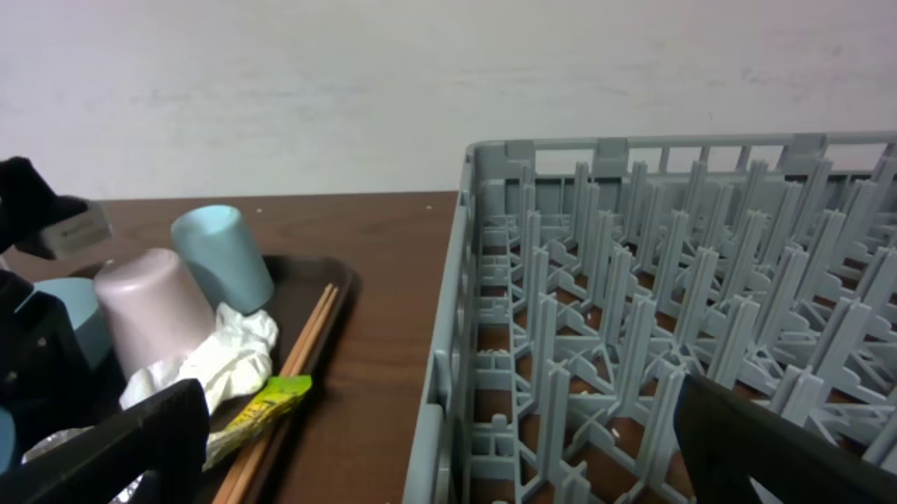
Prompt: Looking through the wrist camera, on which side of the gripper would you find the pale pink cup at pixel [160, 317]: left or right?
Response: left

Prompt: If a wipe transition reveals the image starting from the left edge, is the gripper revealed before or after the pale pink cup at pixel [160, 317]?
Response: after

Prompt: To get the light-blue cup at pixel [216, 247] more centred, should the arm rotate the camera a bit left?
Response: yes

